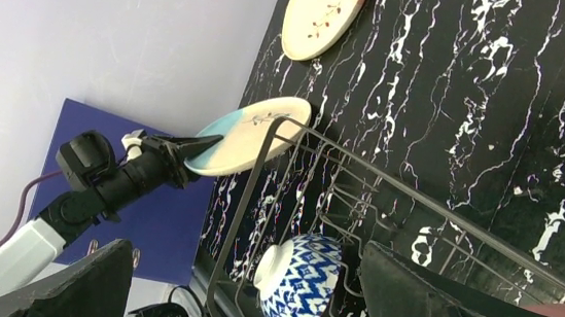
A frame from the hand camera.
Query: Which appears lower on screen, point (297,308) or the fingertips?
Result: point (297,308)
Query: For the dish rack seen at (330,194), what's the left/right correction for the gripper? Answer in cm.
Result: 11.1cm right
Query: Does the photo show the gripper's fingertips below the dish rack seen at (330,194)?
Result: yes
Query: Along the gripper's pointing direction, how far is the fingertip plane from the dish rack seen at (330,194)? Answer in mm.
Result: 256mm
